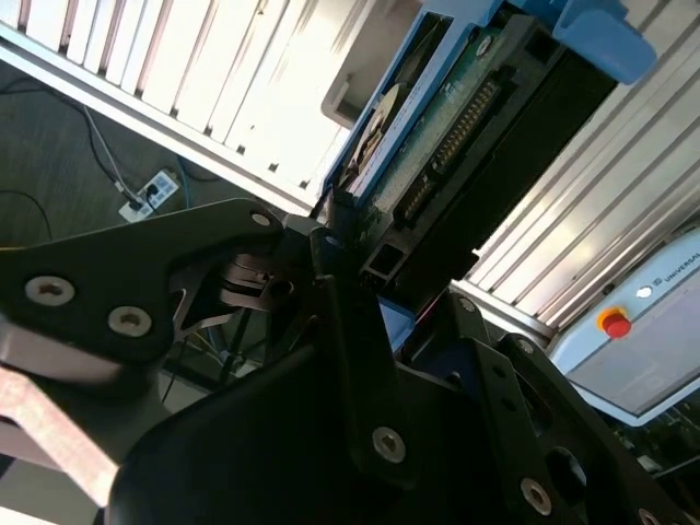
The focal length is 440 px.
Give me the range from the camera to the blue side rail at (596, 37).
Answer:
Close to 0.086 m.
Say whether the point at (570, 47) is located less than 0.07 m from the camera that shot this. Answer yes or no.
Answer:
no
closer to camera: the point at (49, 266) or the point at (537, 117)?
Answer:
The point at (49, 266), it seems.
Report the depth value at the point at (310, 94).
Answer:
Its depth is about 0.452 m.
